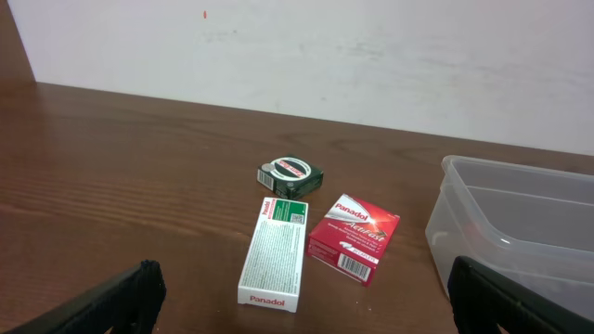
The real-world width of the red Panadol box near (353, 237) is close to 69 mm.
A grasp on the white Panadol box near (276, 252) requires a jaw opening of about 50 mm.
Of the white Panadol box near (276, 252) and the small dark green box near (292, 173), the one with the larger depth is the small dark green box.
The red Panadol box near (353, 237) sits 299 mm from the camera.
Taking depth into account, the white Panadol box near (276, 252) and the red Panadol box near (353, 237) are 78 mm apart.
